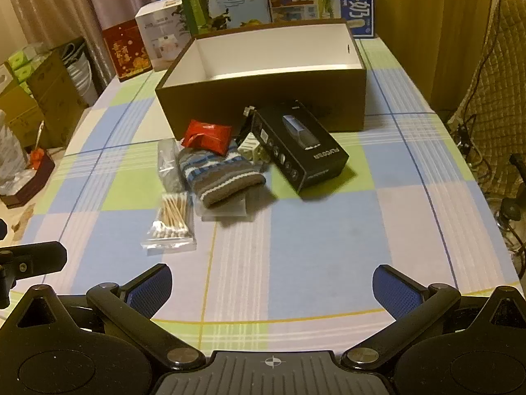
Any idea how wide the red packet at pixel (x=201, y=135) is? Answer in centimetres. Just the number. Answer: 3.8
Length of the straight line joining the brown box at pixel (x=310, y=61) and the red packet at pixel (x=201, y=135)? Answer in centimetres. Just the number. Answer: 36.5
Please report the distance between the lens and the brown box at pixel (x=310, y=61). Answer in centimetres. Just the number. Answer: 65.9
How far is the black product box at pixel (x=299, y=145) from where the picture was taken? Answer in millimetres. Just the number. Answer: 403
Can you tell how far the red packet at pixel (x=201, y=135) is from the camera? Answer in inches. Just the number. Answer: 17.2
